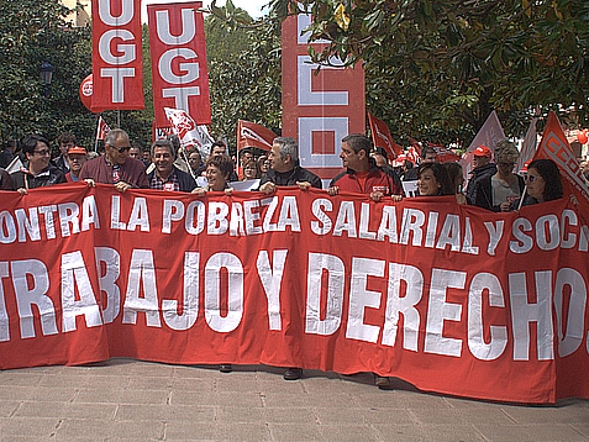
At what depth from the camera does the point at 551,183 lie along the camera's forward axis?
6.80 metres

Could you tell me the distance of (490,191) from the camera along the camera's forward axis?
8875mm

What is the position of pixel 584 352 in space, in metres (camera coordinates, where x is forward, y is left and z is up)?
(6.50, -1.96, -0.89)

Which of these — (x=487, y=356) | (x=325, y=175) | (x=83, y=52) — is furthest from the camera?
(x=83, y=52)

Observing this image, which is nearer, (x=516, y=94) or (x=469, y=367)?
(x=469, y=367)

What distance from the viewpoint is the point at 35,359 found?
7134mm

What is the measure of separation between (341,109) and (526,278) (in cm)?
400

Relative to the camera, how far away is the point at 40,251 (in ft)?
24.0

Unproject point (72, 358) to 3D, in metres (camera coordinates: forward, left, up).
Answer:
(7.22, 1.70, -1.06)

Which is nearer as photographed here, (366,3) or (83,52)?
(366,3)

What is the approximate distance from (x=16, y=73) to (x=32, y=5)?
1061 cm

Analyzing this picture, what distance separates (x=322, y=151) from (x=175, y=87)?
2563 mm

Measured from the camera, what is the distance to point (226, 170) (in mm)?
8179

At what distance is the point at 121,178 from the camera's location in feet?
26.7

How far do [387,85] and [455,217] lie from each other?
7.59m

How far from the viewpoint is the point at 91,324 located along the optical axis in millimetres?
7285

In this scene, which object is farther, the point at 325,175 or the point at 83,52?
the point at 83,52

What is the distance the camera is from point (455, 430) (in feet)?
19.2

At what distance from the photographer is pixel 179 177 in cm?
830

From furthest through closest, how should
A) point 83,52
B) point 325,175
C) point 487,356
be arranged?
point 83,52
point 325,175
point 487,356

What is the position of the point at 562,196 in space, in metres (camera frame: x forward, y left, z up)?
(6.82, -1.90, 0.17)

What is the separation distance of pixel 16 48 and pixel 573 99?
14284 mm

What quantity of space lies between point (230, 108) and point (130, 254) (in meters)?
27.5
